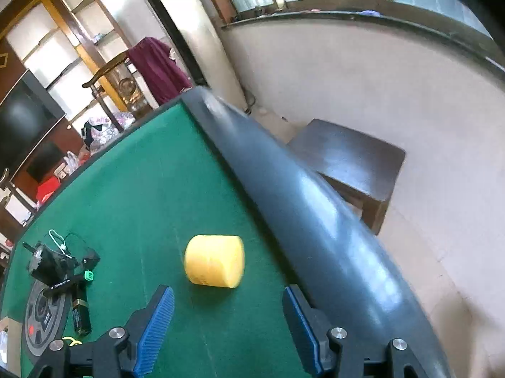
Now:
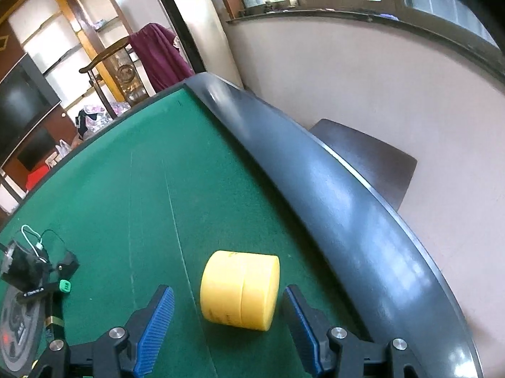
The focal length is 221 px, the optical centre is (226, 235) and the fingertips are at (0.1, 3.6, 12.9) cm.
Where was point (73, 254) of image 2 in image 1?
[94, 250]
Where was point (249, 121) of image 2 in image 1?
[232, 136]
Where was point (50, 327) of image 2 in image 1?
[77, 308]
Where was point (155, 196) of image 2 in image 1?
[159, 202]
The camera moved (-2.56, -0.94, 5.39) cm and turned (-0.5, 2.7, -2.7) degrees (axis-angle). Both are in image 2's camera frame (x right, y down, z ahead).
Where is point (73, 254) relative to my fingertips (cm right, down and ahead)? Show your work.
Match in image 1: (94, 250)
Lens distortion: too large to triangulate
Estimated depth ~ 20.2 cm
Right of the camera ~ -17.1 cm
Down from the camera ~ 2.1 cm
From the fingertips = (right, down, depth) - fingertips = (-17.1, 2.1, 20.2) - (0.1, 3.6, 12.9) = (-17.2, -1.5, 7.3) cm
Between the fingers? no
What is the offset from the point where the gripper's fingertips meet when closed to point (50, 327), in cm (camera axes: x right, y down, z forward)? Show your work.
Match in image 1: (77, 308)
Lens distortion: too large to triangulate
Estimated depth ~ 14.4 cm
Right of the camera ~ -16.6 cm
Down from the camera ~ 8.6 cm
From the fingertips = (right, down, depth) - fingertips = (-16.6, 8.6, 14.4) - (0.1, 3.6, 12.9) = (-16.7, 5.0, 1.5) cm
Between the fingers? no
